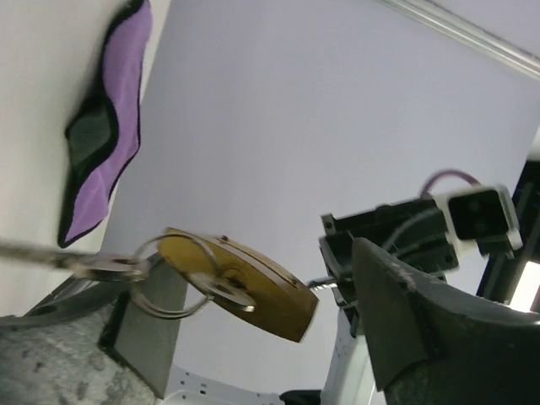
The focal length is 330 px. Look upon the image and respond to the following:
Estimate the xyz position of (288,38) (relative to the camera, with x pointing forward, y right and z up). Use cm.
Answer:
(69.1, 2.9, 34.5)

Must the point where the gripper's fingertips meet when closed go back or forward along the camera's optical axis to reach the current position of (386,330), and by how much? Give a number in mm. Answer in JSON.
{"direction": "back", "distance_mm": 47}

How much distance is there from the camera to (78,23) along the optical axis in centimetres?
28.7

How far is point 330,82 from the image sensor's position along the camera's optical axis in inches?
28.30

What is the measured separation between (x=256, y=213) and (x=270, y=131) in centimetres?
18.0

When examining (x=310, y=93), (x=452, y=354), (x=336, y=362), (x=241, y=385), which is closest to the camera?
(x=452, y=354)

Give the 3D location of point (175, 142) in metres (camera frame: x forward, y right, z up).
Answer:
(0.675, -0.205, 0.123)

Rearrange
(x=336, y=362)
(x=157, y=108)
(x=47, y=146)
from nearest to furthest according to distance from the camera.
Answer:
1. (x=47, y=146)
2. (x=336, y=362)
3. (x=157, y=108)

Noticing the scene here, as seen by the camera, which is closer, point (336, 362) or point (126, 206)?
point (336, 362)

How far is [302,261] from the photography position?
30.00 inches

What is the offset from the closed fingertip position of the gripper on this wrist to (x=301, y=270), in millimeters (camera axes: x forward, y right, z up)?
(615, 64, -140)

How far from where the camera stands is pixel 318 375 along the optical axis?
817mm

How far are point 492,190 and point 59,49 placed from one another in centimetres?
37.2

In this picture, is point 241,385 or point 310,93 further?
point 241,385

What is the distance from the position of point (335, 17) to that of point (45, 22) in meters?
0.610

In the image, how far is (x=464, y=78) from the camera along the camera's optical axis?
0.773 m

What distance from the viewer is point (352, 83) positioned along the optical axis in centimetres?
72.8

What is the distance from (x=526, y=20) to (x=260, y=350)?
3.222 feet

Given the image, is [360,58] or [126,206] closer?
[126,206]

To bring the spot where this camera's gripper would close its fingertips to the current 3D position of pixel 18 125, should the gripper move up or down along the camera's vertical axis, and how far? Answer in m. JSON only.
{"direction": "up", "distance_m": 0.077}

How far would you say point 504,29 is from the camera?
756 mm

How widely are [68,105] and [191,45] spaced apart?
1.338ft

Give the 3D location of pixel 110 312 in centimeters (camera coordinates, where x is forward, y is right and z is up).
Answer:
(7.7, -3.9, -2.6)

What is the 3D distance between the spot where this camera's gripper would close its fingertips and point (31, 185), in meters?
0.259

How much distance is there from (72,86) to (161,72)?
0.372 metres

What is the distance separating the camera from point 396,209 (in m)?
0.271

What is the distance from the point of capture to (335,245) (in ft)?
0.820
